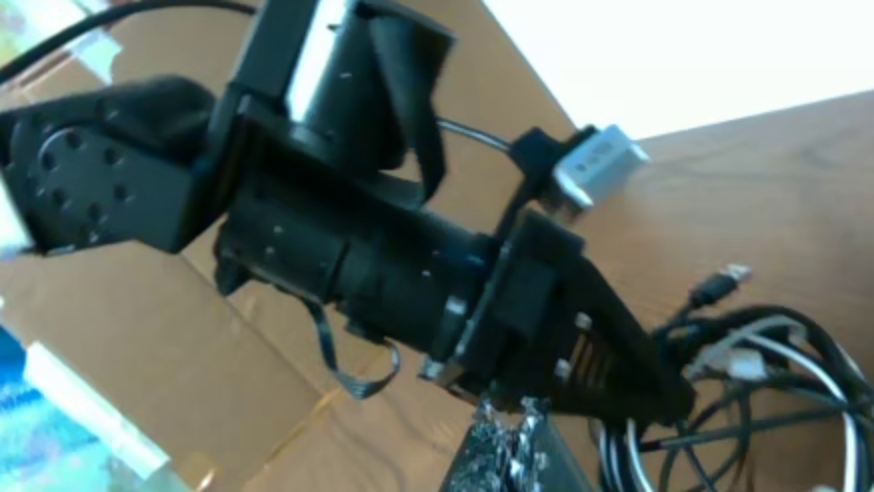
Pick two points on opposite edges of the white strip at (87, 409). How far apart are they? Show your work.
True span: about 22.4 cm
Endpoints: (26, 356), (156, 468)
Apparent span = sqrt((156 - 26)^2 + (468 - 356)^2) = 172 px
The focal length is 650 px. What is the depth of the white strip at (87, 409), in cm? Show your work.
Distance = focal length * true span / apparent span = 650 * 22.4 / 172 = 84.7 cm
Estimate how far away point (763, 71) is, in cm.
72.7
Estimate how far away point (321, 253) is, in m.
0.25
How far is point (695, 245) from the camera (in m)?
0.62
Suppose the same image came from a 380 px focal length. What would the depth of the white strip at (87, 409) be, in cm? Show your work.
Distance = focal length * true span / apparent span = 380 * 22.4 / 172 = 49.5 cm
